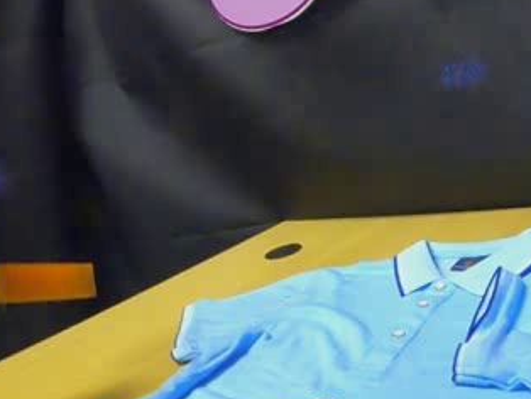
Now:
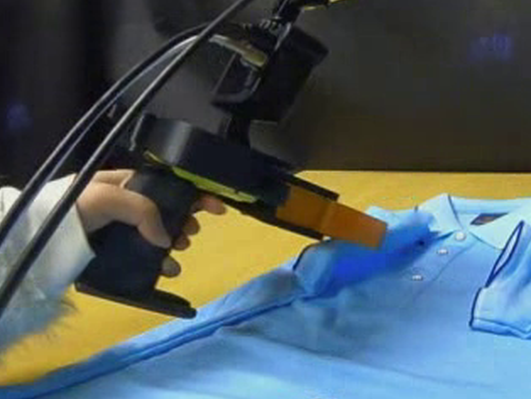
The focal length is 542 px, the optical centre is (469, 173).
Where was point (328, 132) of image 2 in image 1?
[301, 184]
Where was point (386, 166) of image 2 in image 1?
[362, 213]
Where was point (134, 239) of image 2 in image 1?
moved
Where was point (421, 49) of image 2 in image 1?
[385, 92]
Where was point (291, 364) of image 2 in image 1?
out of view
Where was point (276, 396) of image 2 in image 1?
out of view
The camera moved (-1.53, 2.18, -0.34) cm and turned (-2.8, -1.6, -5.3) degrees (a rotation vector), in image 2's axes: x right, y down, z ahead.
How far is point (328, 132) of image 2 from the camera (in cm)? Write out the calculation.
Match in image 1: (301, 184)
Lens distortion: too large to triangulate
Estimated depth: about 80.7 cm
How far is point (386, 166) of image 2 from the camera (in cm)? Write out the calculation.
Match in image 1: (362, 213)
Lens distortion: too large to triangulate
Estimated depth: about 79.3 cm
